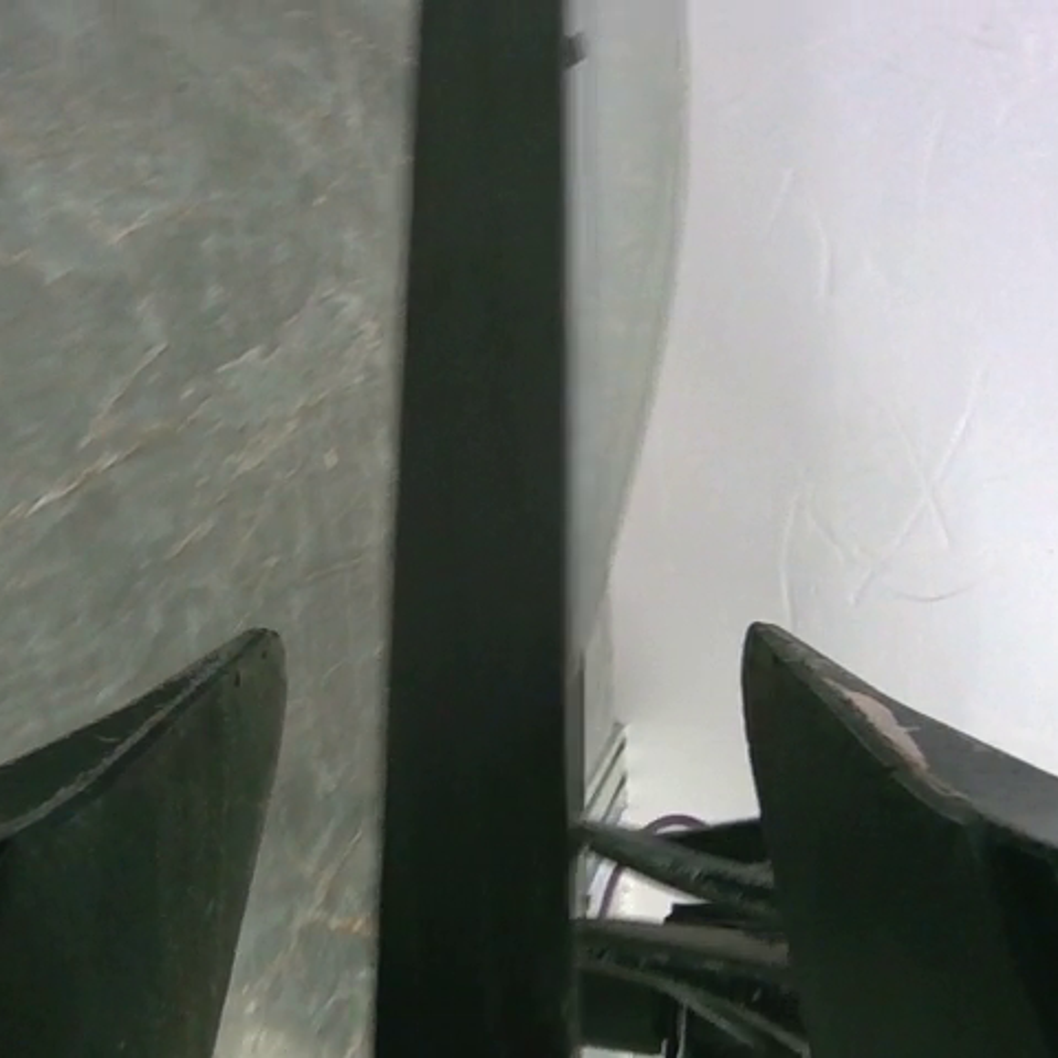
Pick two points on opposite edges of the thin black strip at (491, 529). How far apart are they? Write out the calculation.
Actual size: about 1.6 cm
Edges: (396, 527), (566, 531)
Size in the image = sqrt((566 - 396)^2 + (531 - 527)^2) = 170 px
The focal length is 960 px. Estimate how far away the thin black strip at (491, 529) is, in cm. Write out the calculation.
Depth = focal length * actual size / size in the image = 960 * 1.6 / 170 = 9.0 cm
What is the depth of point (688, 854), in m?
0.193
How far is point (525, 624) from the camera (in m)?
0.088
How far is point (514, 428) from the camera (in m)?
0.091
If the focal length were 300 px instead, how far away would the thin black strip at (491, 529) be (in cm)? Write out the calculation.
Depth = focal length * actual size / size in the image = 300 * 1.6 / 170 = 2.8 cm
